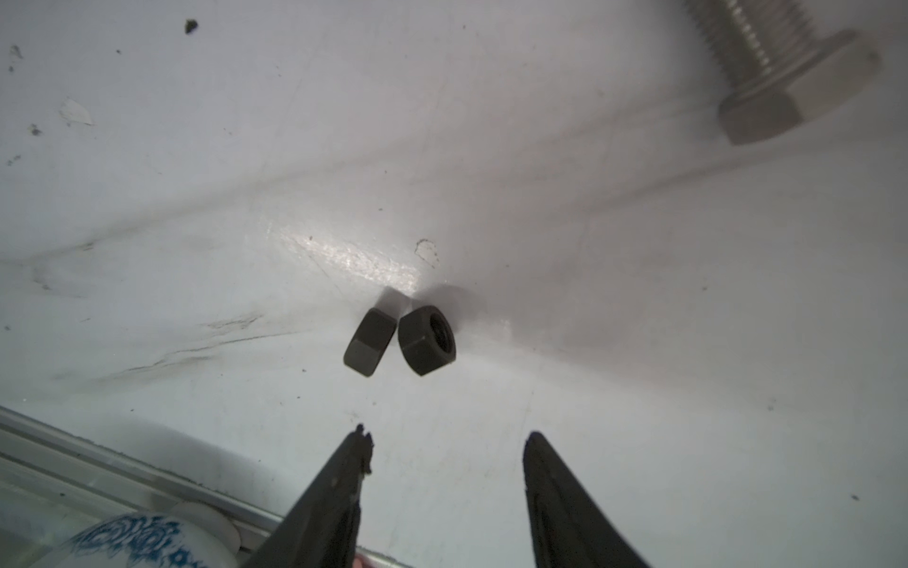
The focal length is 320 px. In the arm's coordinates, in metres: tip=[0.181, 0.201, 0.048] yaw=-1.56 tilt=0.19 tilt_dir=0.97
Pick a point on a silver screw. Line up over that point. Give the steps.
Silver screw: pixel (792, 74)
Going straight down, the gripper lands at: (454, 364)
Error right in the picture: about 0.073 m
Error up in the picture: about 0.092 m
Picture right, in the arm's axes = (cos(yaw), sin(yaw)) = (cos(-1.56), sin(-1.56)) = (0.011, -1.000)
Picture up, in the arm's axes = (-sin(yaw), cos(yaw)) = (1.000, 0.011)
Move = error right * picture right + error up * picture up = 0.073 * (0.011, -1.000) + 0.092 * (1.000, 0.011) = (0.093, -0.072) m
Target = tip + move = (0.181, 0.201) + (0.093, -0.072) = (0.274, 0.129) m
Length of the move = sqrt(0.093^2 + (-0.072)^2) = 0.118 m
Lined up to begin with (within 0.02 m)? 0.118 >= 0.02, so no
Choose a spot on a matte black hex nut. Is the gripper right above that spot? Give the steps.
Matte black hex nut: pixel (376, 328)
Going straight down, the gripper lands at: (454, 364)
Error right in the picture: about -0.027 m
Error up in the picture: about 0.022 m
Picture right, in the arm's axes = (cos(yaw), sin(yaw)) = (cos(-1.56), sin(-1.56)) = (0.011, -1.000)
Picture up, in the arm's axes = (-sin(yaw), cos(yaw)) = (1.000, 0.011)
Move = error right * picture right + error up * picture up = -0.027 * (0.011, -1.000) + 0.022 * (1.000, 0.011) = (0.022, 0.027) m
Target = tip + move = (0.181, 0.201) + (0.022, 0.027) = (0.203, 0.228) m
Length of the move = sqrt(0.022^2 + 0.027^2) = 0.035 m
Lined up (within 0.02 m)? 0.035 >= 0.02, so no
